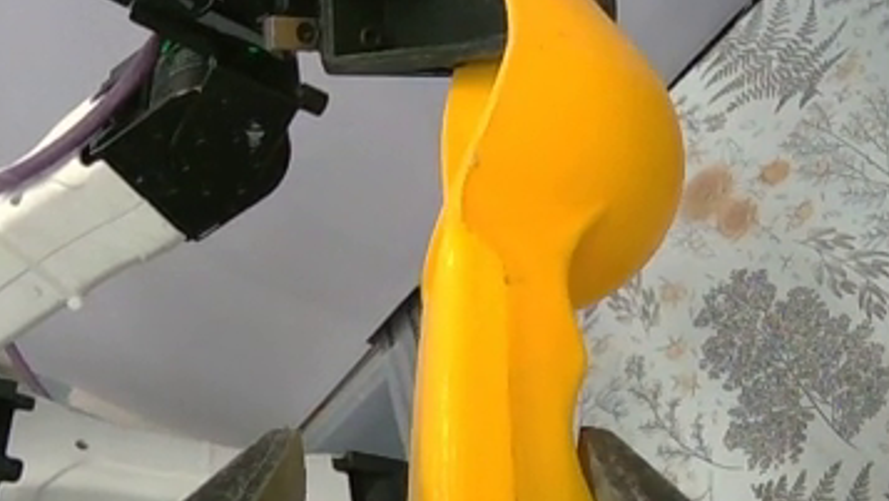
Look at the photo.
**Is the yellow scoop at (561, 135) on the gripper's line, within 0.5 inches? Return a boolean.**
False

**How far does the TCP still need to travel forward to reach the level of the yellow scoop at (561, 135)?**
Around 1.9 inches

